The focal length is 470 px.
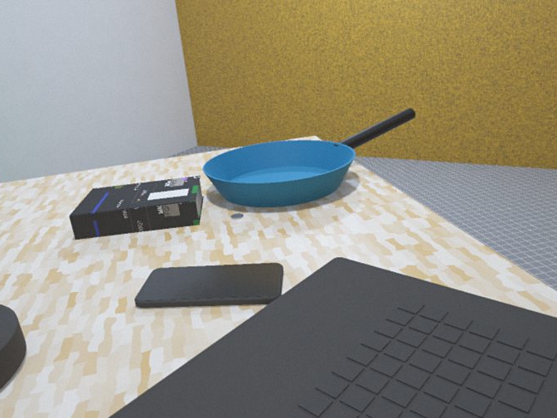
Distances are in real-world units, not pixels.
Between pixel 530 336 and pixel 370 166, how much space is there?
103.03 inches

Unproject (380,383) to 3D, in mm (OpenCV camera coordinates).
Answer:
(67, 115, 313)

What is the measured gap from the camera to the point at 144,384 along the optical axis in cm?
34.6

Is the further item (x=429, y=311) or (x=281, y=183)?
(x=281, y=183)

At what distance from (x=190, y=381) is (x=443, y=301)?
21.6 cm

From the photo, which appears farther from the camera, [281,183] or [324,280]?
[281,183]

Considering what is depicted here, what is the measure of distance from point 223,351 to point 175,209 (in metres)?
0.299

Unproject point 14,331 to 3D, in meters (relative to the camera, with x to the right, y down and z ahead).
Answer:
(-0.217, 0.100, 0.370)

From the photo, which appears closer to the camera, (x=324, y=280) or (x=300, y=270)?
(x=324, y=280)

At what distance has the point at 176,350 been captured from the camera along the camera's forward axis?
0.381m

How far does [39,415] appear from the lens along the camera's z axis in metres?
0.323

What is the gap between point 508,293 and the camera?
1.386 feet

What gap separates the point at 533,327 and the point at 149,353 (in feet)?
0.972

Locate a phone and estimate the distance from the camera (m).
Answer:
(211, 285), 0.459 m

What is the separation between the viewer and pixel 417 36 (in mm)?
2683

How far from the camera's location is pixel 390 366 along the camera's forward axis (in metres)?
0.328

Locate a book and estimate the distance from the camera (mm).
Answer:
(138, 208), 613 mm

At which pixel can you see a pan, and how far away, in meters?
(290, 167), 0.834 meters

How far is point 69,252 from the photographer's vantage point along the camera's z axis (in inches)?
22.95

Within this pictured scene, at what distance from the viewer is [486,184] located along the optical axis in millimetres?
2439
